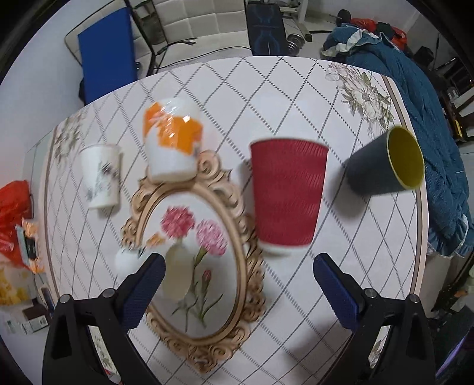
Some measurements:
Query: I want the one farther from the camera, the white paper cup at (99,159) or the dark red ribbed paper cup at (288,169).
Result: the white paper cup
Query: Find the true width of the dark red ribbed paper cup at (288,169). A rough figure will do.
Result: 7 cm
